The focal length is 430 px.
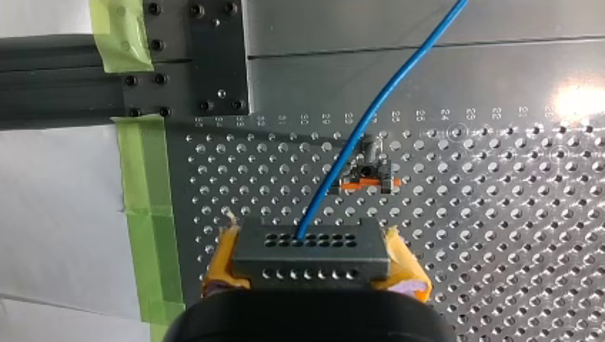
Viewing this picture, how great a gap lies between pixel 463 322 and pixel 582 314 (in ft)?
0.330

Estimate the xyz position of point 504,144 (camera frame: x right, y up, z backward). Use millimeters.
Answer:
(166, 32, -357)

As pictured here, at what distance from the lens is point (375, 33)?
1.169ft

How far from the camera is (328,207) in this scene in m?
0.395

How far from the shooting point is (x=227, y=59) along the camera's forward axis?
14.89 inches

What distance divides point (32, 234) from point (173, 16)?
28.2 cm

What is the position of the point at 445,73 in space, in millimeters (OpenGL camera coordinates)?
(116, 90, -353)

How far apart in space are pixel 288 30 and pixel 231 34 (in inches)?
1.96

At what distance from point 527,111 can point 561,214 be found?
0.092 meters

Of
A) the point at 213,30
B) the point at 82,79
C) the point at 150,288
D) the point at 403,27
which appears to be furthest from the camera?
the point at 150,288

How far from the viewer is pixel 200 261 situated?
0.430 meters

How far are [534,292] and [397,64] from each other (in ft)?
0.763

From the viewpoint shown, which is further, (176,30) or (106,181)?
(106,181)

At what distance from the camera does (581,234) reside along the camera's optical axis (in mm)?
362

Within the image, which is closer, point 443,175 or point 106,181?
point 443,175

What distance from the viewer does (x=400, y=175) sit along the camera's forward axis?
378 mm

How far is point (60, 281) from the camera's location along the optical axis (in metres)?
0.470

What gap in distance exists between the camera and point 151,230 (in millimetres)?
433

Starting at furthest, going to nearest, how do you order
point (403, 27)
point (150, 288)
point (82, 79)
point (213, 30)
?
1. point (150, 288)
2. point (82, 79)
3. point (213, 30)
4. point (403, 27)

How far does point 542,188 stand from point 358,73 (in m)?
0.181

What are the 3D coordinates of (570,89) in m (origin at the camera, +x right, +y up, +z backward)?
(0.210, 0.074, -0.340)

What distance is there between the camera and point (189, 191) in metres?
0.416

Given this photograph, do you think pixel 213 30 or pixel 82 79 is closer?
pixel 213 30
